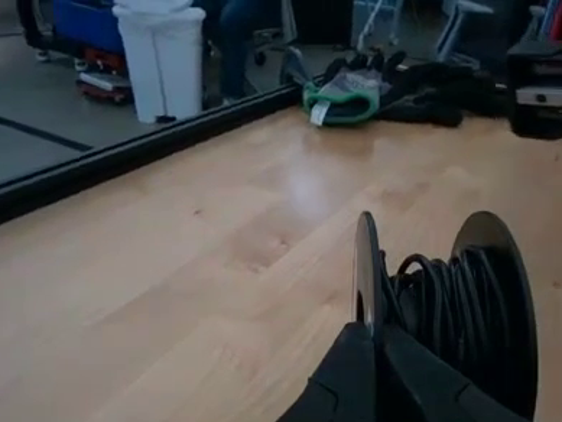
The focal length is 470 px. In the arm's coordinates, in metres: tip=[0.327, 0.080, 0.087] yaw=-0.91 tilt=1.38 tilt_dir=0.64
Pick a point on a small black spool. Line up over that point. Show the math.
Small black spool: pixel (457, 309)
Spot straight below the gripper: (379, 345)
Error right in the image ≈ 0.022 m
Error up in the image ≈ 0.018 m
Image right, in the arm's axes = (cos(yaw), sin(yaw)) = (cos(-0.91), sin(-0.91)) = (0.614, -0.790)
Image up, in the arm's axes = (-sin(yaw), cos(yaw)) = (0.790, 0.614)
Move = error right × image right + error up × image up = 0.022 × (0.614, -0.790) + 0.018 × (0.790, 0.614) = (0.028, -0.006) m
New position = tip + move = (0.327, 0.080) + (0.028, -0.006) = (0.355, 0.074) m
Distance to move = √(0.028² + (-0.006)²) = 0.029 m
Lined up already (within 0.02 m)? 0.029 ≥ 0.02, so no
